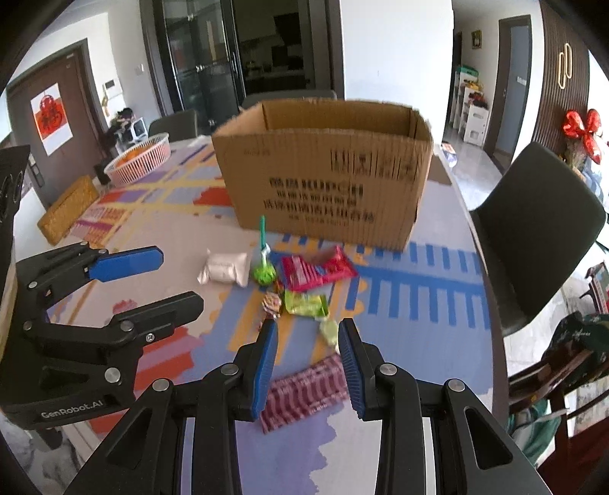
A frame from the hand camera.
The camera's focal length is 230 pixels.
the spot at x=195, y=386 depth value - 7.2 cm
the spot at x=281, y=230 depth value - 31.1 cm
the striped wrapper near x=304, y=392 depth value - 17.9 cm
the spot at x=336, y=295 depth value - 25.0 cm
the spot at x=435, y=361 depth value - 19.0 cm
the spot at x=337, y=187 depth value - 23.1 cm
